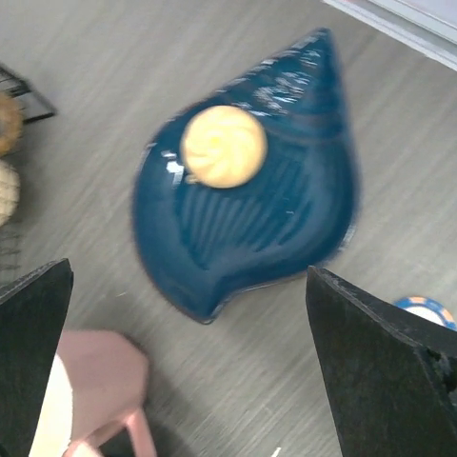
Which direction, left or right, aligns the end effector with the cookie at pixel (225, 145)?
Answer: right
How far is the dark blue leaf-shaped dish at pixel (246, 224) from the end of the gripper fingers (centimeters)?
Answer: roughly 15.1 centimeters
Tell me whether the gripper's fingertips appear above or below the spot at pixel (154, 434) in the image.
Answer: above
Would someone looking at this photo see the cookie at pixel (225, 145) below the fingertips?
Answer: no
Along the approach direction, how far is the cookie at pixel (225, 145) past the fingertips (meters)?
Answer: roughly 0.140 meters
